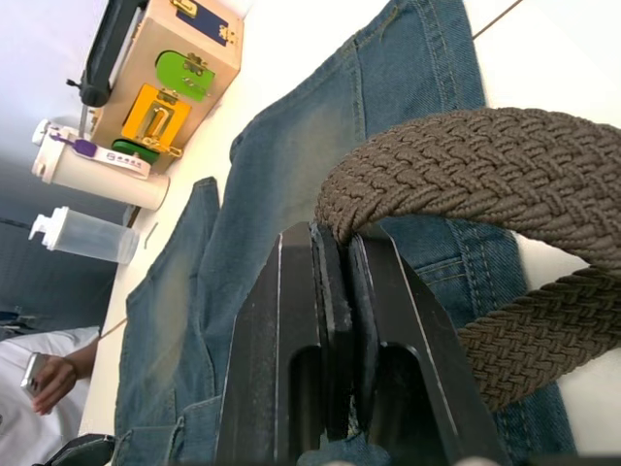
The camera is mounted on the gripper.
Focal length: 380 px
- Compute the depth of the braided belt @ (504, 185) in camera coordinates. No need to be exact. Tell me briefly.
- The range from the camera to the braided belt @ (504, 185) is 0.07 metres.
- How far away does the point at (49, 243) sit from the point where this was shot? No need to be exact. Tell me briefly.
- The point at (49, 243) has a depth from the camera of 0.64 metres.
- Could you estimate how far the point at (148, 169) is from the camera? No need to be exact. Tell me briefly.
- Measured from the camera, the point at (148, 169) is 0.63 metres away.
